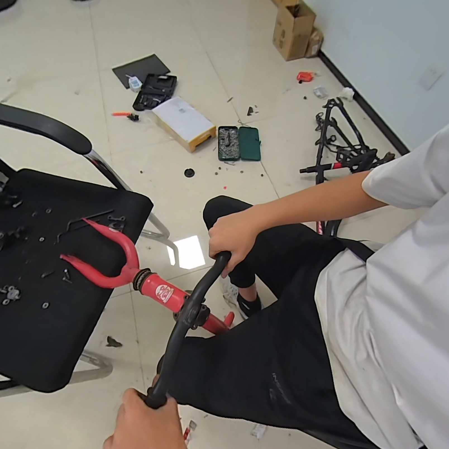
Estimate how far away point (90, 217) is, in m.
0.587
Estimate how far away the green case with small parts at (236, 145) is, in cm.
131.5
